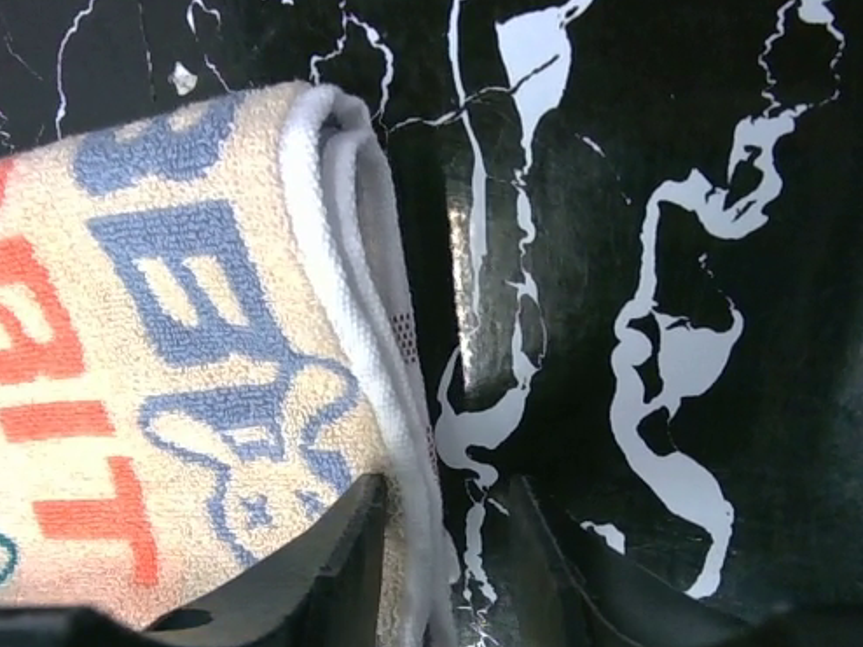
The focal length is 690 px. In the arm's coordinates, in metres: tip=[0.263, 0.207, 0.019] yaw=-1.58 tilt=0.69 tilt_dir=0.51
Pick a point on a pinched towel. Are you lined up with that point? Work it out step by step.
Pinched towel: pixel (154, 343)
Spot straight below the gripper: (446, 493)
Error right in the image ≈ -0.062 m
Error up in the image ≈ 0.032 m
Image right, in the arm's axes = (cos(yaw), sin(yaw)) = (cos(-1.58), sin(-1.58)) = (-0.009, -1.000)
Image up, in the arm's axes = (-sin(yaw), cos(yaw)) = (1.000, -0.009)
Move = error right × image right + error up × image up = -0.062 × (-0.009, -1.000) + 0.032 × (1.000, -0.009) = (0.033, 0.062) m
Target = tip + move = (0.263, 0.207) + (0.033, 0.062) = (0.296, 0.269) m
Length of the move = √(0.033² + 0.062²) = 0.070 m
Lined up (within 0.02 m)? 0.070 ≥ 0.02, so no
